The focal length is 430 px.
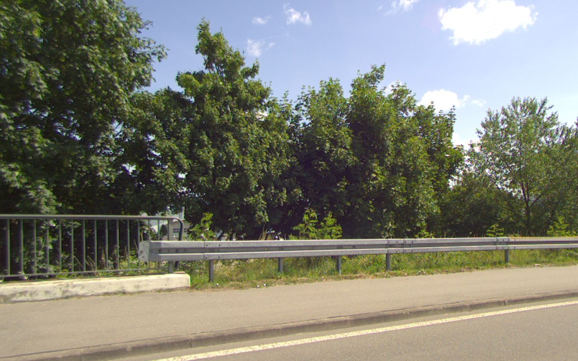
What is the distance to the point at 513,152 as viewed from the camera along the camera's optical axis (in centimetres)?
1475

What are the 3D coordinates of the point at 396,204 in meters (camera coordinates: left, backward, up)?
(-3.06, -12.12, -0.66)

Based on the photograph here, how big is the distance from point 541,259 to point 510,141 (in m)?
5.55

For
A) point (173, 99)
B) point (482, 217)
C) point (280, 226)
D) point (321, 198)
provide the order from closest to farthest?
point (173, 99)
point (321, 198)
point (280, 226)
point (482, 217)

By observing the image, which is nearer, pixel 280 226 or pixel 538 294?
pixel 538 294

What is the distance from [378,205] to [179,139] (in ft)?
18.6

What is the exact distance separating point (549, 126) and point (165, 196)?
591 inches

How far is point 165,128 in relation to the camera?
30.8 feet

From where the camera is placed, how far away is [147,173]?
10.2m

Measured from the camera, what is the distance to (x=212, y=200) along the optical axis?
32.9 feet

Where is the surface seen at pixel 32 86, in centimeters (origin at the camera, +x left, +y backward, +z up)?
(489, -854, 171)

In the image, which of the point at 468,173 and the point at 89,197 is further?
the point at 468,173

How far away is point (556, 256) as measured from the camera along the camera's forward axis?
471 inches

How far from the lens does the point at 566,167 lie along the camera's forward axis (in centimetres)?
1556

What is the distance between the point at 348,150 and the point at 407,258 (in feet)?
10.3

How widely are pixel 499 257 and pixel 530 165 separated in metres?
5.28

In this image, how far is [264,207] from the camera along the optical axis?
10735 mm

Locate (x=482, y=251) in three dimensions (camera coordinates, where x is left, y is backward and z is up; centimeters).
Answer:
(-522, -1133, -184)

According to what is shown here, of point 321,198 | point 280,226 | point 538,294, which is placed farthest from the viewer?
point 280,226

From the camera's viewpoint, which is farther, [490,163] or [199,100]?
[490,163]

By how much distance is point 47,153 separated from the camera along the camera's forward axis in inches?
329

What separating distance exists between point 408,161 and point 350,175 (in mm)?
1707

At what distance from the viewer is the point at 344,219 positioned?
11998 mm
